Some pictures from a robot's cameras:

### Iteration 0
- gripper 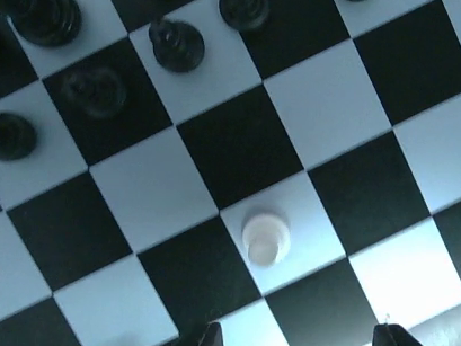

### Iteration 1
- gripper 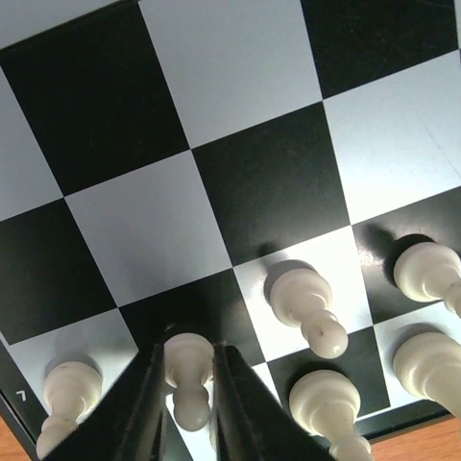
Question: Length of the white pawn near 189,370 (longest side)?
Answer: 0.9 in.

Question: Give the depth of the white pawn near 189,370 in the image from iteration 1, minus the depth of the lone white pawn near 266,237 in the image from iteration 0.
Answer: -2.1 in.

